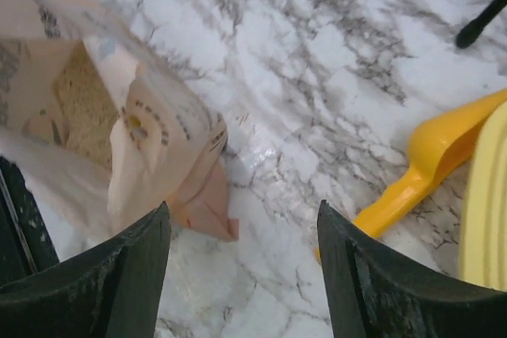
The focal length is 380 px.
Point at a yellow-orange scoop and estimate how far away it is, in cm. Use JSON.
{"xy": [443, 142], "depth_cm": 30.2}
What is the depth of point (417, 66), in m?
0.39
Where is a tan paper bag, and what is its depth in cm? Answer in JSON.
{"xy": [161, 121], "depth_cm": 21.9}
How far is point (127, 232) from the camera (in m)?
0.12
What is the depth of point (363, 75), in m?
0.39
